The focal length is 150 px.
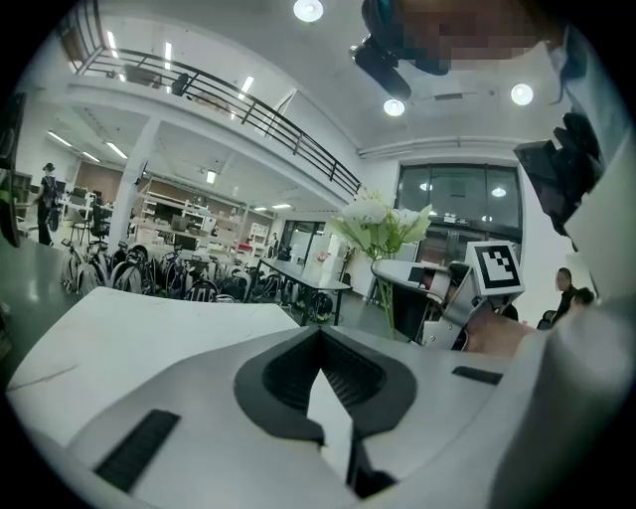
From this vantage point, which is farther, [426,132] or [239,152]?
[426,132]

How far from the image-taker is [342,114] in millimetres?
3425

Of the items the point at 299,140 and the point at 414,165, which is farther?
the point at 414,165

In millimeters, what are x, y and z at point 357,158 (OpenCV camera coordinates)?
(1335, -3238, 4499)

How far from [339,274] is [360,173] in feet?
11.511

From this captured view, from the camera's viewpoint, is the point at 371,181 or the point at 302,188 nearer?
the point at 302,188

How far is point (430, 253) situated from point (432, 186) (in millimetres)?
1923

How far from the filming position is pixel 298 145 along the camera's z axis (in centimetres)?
298.5

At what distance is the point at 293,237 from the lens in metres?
6.116

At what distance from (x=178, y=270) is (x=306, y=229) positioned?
4.830 metres

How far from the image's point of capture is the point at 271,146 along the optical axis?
7.784 feet

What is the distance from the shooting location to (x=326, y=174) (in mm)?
3715

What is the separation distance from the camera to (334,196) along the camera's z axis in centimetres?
382.1

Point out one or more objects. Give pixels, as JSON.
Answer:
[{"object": "flowers", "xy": [383, 221]}]

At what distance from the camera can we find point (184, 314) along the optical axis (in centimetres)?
33.9

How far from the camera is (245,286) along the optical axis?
1.944 metres

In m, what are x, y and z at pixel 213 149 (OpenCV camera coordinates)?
(-2.152, -2.156, 2.349)

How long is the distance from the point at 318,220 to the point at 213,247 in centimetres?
363.7
